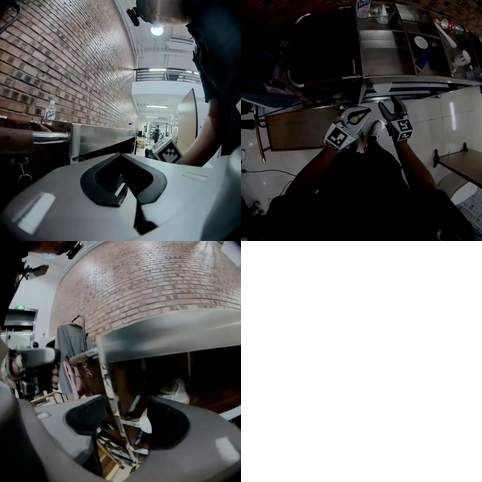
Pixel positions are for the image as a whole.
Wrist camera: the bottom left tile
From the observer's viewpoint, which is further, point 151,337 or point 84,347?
point 84,347

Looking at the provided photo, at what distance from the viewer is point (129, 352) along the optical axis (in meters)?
0.155

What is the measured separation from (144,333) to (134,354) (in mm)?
49

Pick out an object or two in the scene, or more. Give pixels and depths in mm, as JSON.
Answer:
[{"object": "cart leg", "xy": [112, 396], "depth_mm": 202}, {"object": "white slipper", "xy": [178, 389], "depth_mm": 270}]

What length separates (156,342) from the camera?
122 millimetres

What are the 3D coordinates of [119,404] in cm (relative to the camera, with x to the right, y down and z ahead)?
(-0.6, 14.3, 21.7)

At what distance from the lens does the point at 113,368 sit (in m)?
0.215

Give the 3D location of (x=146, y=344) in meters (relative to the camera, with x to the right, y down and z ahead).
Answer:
(0.052, -0.034, 0.133)

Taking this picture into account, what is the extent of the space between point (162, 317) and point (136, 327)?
5.6 centimetres

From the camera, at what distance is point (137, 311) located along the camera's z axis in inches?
22.15

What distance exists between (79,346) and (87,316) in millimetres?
527

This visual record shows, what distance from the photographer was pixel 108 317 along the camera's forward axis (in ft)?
2.315

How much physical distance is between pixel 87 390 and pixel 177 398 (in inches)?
17.06

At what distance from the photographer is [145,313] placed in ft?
1.749

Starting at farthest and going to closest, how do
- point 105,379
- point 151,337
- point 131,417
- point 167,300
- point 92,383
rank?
point 167,300, point 92,383, point 131,417, point 105,379, point 151,337

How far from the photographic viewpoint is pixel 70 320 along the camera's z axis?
1070 millimetres

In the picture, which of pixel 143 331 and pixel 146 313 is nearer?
pixel 143 331

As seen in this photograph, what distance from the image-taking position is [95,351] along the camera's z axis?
22.7cm
